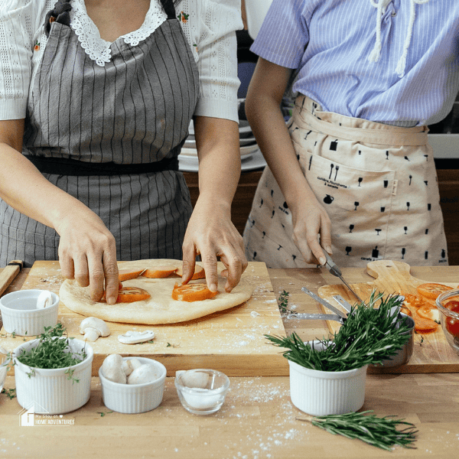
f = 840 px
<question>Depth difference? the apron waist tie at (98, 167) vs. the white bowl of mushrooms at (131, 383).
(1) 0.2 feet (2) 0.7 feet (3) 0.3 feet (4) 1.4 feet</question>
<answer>4</answer>
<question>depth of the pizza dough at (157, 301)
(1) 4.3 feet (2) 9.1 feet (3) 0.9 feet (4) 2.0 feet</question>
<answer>1</answer>
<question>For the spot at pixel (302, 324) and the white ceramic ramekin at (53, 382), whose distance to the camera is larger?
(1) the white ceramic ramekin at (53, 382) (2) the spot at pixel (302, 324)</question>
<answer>2</answer>
